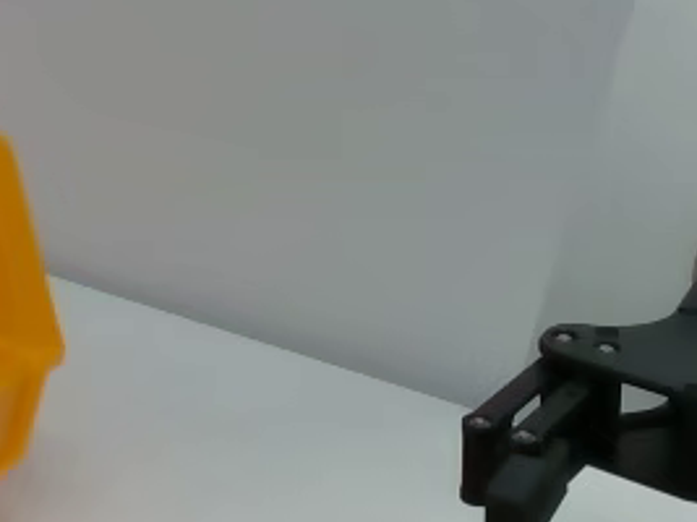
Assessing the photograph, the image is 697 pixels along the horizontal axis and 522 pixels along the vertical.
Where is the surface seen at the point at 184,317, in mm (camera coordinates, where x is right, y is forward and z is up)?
(-83, 805, -29)

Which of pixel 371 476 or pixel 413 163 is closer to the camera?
pixel 371 476

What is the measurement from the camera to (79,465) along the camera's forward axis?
1.863ft

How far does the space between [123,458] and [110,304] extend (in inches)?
8.13

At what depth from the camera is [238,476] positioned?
0.601 meters

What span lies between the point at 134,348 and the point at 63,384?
0.082 m

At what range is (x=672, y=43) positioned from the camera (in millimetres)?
2392

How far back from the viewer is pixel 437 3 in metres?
0.772

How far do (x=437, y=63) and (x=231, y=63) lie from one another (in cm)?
10.2

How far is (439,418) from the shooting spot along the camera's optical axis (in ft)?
2.452

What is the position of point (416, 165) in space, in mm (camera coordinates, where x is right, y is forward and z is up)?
(33, 784, 47)

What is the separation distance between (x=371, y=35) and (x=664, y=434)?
417 mm

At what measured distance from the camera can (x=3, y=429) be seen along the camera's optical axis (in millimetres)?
465

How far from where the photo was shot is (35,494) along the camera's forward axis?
0.530 m

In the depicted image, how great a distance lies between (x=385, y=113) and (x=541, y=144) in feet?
0.253

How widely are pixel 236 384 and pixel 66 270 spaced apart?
0.146 meters

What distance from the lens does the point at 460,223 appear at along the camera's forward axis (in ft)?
2.578

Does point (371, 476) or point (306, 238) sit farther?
point (306, 238)

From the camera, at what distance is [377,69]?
0.779m

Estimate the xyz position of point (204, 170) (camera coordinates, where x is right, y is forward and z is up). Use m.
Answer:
(-0.072, 0.796, 0.045)
